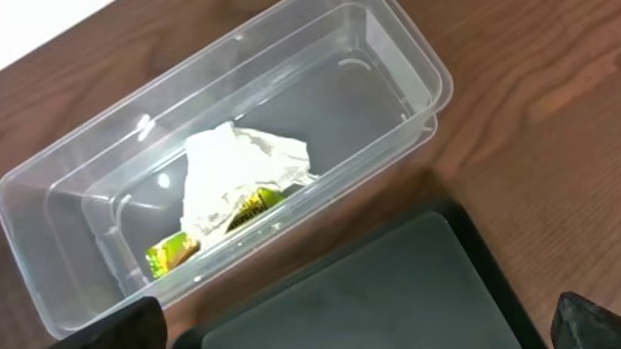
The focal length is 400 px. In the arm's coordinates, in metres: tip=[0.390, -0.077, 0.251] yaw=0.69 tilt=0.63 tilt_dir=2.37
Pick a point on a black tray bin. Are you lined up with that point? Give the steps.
Black tray bin: pixel (366, 322)
Going straight down, the gripper lands at: (374, 284)
Offset right in the image ≈ -0.007 m
Offset up in the image ≈ -0.032 m
Image right, in the arm's axes = (cos(yaw), sin(yaw)) = (cos(0.69), sin(0.69)) = (0.771, 0.637)
Image up, in the arm's axes = (-sin(yaw), cos(yaw)) = (-0.637, 0.771)
Move = offset right · image right + offset up · image up = -0.007 · (0.771, 0.637) + (-0.032) · (-0.637, 0.771) = (0.015, -0.029) m
Target = tip + move = (0.390, -0.077) + (0.015, -0.029) = (0.405, -0.106) m
Length of the move = √(0.015² + (-0.029)²) = 0.033 m
Lined up (within 0.02 m)? 0.033 ≥ 0.02, so no
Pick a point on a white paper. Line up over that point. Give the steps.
White paper: pixel (239, 170)
Going straight down, the gripper lands at: (374, 284)
Offset right in the image ≈ -0.119 m
Offset up in the image ≈ 0.099 m
Image right, in the arm's axes = (cos(yaw), sin(yaw)) = (cos(0.69), sin(0.69)) = (0.771, 0.637)
Image up, in the arm's axes = (-sin(yaw), cos(yaw)) = (-0.637, 0.771)
Move = offset right · image right + offset up · image up = -0.119 · (0.771, 0.637) + 0.099 · (-0.637, 0.771) = (-0.155, 0.001) m
Target = tip + move = (0.390, -0.077) + (-0.155, 0.001) = (0.235, -0.076) m
Length of the move = √((-0.155)² + 0.001²) = 0.155 m
Lined up before moving (within 0.02 m)? 0.155 ≥ 0.02, so no
